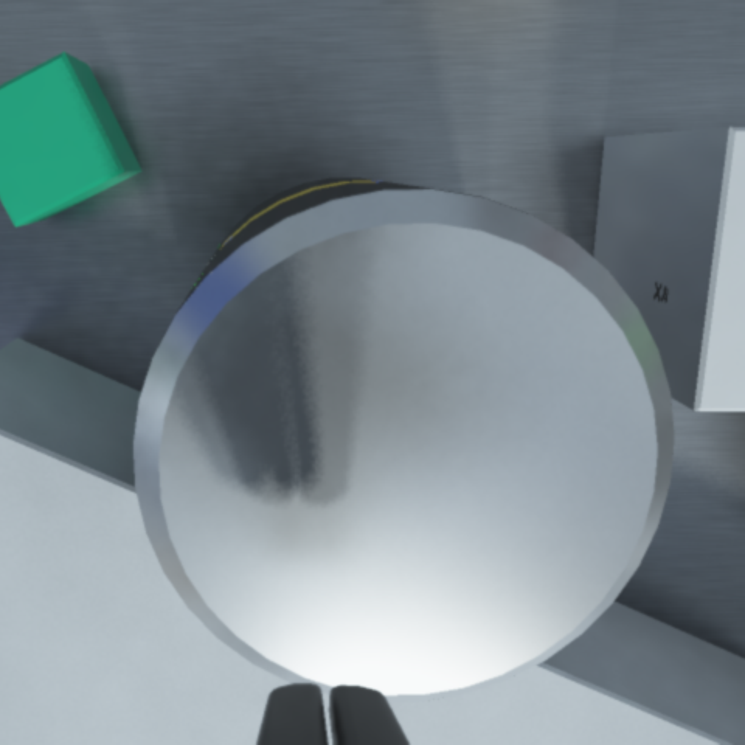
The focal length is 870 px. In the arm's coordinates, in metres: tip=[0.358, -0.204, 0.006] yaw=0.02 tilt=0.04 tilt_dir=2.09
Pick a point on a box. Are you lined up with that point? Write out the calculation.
Box: pixel (104, 649)
Going straight down, the gripper lands at: (316, 612)
Offset right in the picture: about -0.039 m
Offset up in the picture: about -0.036 m
Picture right, in the arm's axes = (cos(yaw), sin(yaw)) = (cos(0.02), sin(0.02)) = (1.000, 0.020)
Picture up, in the arm's axes = (-sin(yaw), cos(yaw)) = (-0.020, 1.000)
Move = offset right * picture right + offset up * picture up = -0.039 * (1.000, 0.020) + (-0.036) * (-0.020, 1.000) = (-0.038, -0.037) m
Goal = tip + move = (0.358, -0.204) + (-0.038, -0.037) = (0.320, -0.241) m
Distance to move = sqrt((-0.038)^2 + (-0.037)^2) = 0.053 m
Lined up (within 0.02 m)? 0.053 >= 0.02, so no
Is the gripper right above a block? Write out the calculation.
Block: pixel (47, 138)
Going straight down, the gripper lands at: (316, 612)
Offset right in the picture: about -0.056 m
Offset up in the picture: about 0.064 m
Picture right, in the arm's axes = (cos(yaw), sin(yaw)) = (cos(0.02), sin(0.02)) = (1.000, 0.020)
Picture up, in the arm's axes = (-sin(yaw), cos(yaw)) = (-0.020, 1.000)
Move = offset right * picture right + offset up * picture up = -0.056 * (1.000, 0.020) + 0.064 * (-0.020, 1.000) = (-0.057, 0.063) m
Goal = tip + move = (0.358, -0.204) + (-0.057, 0.063) = (0.301, -0.141) m
Distance to move = sqrt((-0.057)^2 + 0.063^2) = 0.085 m
Lined up (within 0.02 m)? 0.085 >= 0.02, so no
